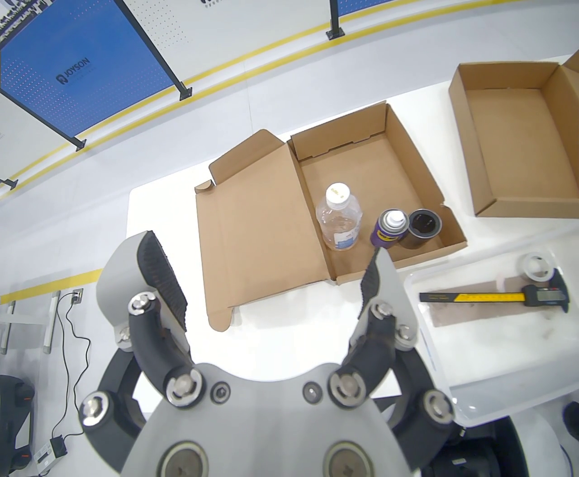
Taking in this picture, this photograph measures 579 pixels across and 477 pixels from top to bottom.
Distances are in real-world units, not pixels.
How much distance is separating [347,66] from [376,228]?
188.6cm

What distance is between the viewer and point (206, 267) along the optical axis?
48.9 cm

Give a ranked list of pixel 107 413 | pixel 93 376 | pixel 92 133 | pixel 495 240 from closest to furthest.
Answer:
pixel 107 413 → pixel 495 240 → pixel 93 376 → pixel 92 133

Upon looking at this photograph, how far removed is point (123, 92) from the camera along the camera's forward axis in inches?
78.95

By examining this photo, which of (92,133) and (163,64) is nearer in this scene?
(163,64)

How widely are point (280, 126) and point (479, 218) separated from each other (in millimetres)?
1518

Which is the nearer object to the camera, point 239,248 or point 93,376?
point 239,248

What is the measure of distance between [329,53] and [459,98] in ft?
5.995

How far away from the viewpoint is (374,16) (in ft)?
5.595

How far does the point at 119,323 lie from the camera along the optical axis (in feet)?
0.291

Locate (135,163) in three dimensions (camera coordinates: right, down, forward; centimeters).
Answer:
(-129.5, -72.5, 196.9)

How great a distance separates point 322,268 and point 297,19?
2.307 metres

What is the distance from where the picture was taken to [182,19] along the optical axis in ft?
5.054

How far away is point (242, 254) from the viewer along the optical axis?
0.459m

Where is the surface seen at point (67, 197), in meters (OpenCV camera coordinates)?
(-2.153, -0.453, 2.131)

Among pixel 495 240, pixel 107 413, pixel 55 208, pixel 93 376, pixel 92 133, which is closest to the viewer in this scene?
pixel 107 413

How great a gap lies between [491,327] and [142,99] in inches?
115.37

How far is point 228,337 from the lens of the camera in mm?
447

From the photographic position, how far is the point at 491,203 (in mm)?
333

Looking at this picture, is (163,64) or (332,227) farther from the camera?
(163,64)

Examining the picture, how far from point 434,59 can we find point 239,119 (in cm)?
150.2

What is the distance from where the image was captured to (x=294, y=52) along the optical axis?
6.052 feet

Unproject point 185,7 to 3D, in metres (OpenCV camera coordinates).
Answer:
(-0.662, -1.748, 1.469)
